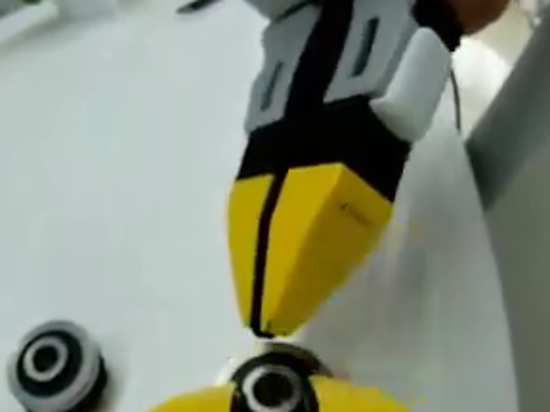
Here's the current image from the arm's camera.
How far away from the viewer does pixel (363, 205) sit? Its depth is about 0.109 metres.
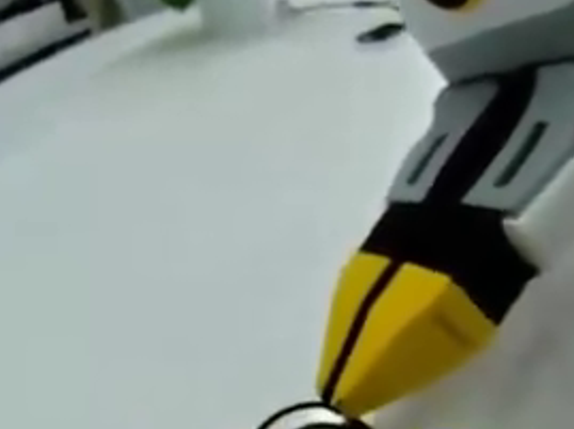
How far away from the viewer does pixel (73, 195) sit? Its depth is about 0.336 metres.
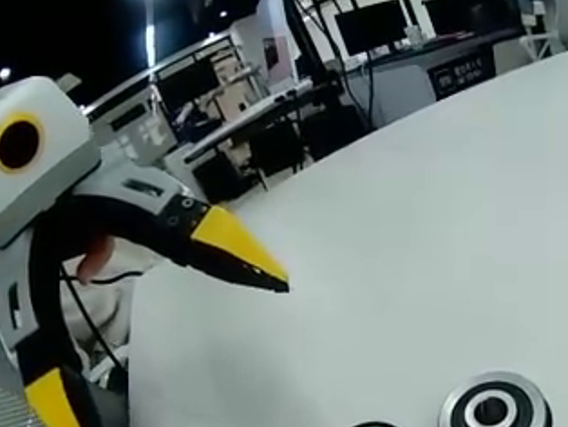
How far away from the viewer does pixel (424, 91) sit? Its depth is about 1.972 metres.
